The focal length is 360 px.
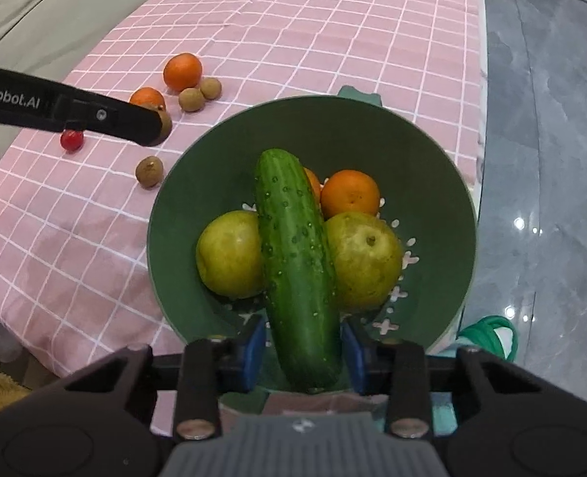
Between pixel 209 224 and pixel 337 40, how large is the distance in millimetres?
310

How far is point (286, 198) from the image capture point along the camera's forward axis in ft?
0.561

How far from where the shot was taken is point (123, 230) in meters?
0.307

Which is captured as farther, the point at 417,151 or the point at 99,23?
the point at 99,23

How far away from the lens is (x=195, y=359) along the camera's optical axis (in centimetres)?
8.5

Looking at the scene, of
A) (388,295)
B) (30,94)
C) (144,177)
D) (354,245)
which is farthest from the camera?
(144,177)

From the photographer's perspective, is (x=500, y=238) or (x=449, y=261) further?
(x=500, y=238)

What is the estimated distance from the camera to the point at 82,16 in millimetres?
568

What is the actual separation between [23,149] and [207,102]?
278 mm

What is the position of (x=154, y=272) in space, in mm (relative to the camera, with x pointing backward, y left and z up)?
(-197, 79, -19)

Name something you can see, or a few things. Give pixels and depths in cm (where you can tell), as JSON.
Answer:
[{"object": "cucumber", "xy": [297, 261], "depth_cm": 15.2}, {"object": "bowl", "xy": [324, 130], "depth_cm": 25.9}, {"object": "sofa", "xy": [17, 3]}]

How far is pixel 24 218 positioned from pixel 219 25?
361 mm

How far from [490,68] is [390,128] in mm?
1031

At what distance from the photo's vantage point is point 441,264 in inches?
8.67

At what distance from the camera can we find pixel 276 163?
0.629 ft

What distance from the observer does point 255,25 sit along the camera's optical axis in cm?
43.9

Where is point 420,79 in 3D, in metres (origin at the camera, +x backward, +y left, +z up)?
(-0.361, -0.140, 0.178)

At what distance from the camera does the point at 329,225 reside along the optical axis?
0.711 ft
